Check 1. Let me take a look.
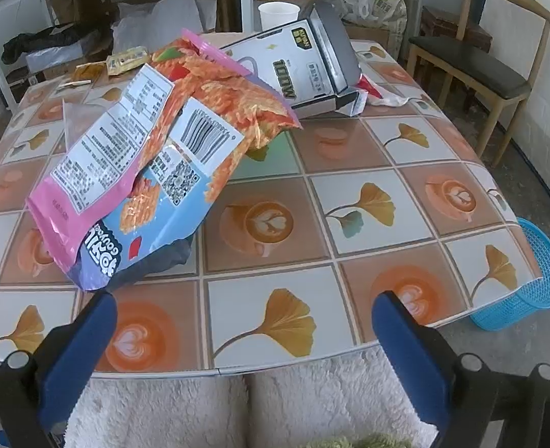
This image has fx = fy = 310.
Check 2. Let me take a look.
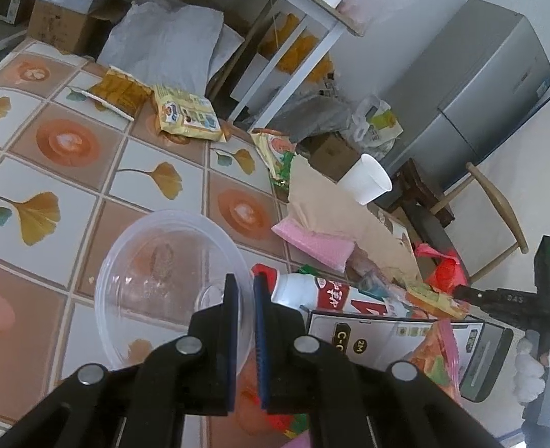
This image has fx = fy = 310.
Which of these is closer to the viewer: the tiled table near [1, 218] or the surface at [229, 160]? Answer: the tiled table near [1, 218]
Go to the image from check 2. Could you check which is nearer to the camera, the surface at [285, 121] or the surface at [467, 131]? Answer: the surface at [285, 121]
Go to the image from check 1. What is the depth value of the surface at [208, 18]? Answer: 1254mm
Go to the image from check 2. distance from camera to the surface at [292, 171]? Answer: 372mm
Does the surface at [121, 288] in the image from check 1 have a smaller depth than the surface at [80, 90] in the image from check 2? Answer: yes
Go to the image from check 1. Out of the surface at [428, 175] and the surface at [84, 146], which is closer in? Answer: the surface at [84, 146]
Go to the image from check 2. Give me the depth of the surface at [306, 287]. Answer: 239mm
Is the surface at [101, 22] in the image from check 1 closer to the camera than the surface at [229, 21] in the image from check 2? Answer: yes
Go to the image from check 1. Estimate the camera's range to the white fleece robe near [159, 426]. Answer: 178mm
